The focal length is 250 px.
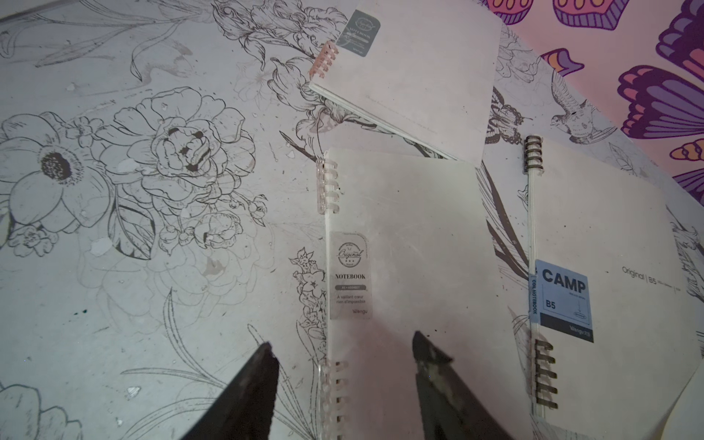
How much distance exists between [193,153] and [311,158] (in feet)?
0.31

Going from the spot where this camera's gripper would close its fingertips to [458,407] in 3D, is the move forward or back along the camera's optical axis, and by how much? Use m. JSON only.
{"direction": "back", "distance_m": 0.031}

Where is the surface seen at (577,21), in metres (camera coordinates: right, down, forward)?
(0.310, -0.242, 0.329)

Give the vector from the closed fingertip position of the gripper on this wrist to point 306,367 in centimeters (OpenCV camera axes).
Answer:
(-2.7, 4.5, 7.3)

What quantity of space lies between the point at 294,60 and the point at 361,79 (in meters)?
0.07

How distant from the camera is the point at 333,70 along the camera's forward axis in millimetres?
247

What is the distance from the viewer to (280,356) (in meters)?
0.17

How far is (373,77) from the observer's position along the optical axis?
256 mm

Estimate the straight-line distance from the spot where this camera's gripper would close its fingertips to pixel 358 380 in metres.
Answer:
0.09

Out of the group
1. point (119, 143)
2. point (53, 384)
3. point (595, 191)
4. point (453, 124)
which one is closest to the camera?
point (53, 384)

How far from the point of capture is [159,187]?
7.25 inches

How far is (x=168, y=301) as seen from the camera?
16.3cm

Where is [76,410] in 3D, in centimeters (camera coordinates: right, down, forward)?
(-15.0, 10.1, 13.7)

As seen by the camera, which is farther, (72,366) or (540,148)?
(540,148)

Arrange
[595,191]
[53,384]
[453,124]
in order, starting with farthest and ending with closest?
1. [595,191]
2. [453,124]
3. [53,384]

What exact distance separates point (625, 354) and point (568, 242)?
0.10 meters

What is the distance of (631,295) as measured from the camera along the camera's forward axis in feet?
0.81

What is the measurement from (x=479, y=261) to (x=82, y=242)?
0.30m

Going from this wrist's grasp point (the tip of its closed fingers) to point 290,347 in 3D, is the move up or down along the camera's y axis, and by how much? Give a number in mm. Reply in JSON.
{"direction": "down", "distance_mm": 33}

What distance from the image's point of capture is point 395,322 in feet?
0.62

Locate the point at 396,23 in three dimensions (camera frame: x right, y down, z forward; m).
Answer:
(0.062, -0.219, 0.300)

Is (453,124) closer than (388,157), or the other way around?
(388,157)

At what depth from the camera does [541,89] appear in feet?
1.08

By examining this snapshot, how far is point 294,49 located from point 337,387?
0.29 meters

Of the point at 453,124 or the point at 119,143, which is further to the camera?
the point at 453,124

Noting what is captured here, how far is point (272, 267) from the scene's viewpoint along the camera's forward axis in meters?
0.18

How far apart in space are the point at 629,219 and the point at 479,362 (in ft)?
0.85
